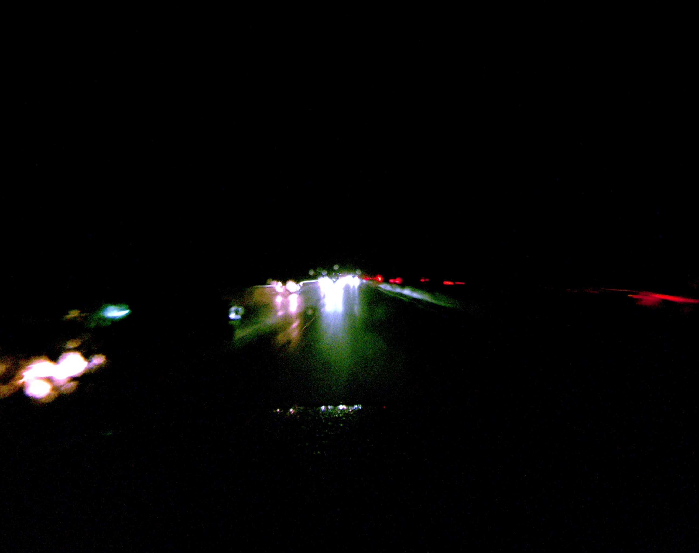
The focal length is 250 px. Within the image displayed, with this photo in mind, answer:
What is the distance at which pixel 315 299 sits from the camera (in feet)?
60.4

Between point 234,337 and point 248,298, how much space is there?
56.5ft

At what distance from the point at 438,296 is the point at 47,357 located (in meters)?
10.3

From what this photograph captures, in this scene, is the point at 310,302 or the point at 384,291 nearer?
the point at 310,302

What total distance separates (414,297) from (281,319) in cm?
753

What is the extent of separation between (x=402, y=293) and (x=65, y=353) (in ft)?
51.9

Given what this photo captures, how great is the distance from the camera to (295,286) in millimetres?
27966

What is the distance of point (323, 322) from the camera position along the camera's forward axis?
9058 mm

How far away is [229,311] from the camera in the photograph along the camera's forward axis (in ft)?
19.8

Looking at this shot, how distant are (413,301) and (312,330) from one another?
24.7 ft

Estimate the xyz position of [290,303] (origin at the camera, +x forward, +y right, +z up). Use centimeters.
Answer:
(1665, -410, -162)

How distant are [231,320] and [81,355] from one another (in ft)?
9.58

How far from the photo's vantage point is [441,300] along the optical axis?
971 centimetres

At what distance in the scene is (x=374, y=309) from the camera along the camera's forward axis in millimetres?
11763

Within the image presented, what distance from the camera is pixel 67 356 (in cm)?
309

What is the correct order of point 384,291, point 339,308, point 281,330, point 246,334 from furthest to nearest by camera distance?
point 384,291 > point 339,308 > point 281,330 > point 246,334

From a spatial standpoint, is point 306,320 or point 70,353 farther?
point 306,320

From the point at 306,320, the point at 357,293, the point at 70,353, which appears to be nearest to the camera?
the point at 70,353

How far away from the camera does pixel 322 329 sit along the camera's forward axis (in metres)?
7.90

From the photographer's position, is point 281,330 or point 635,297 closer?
point 281,330

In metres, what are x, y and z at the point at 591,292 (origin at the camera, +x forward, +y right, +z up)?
(16.47, 16.15, -0.88)

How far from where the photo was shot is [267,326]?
857cm

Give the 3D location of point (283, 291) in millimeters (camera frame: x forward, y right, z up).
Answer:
(27415, -7476, -1334)
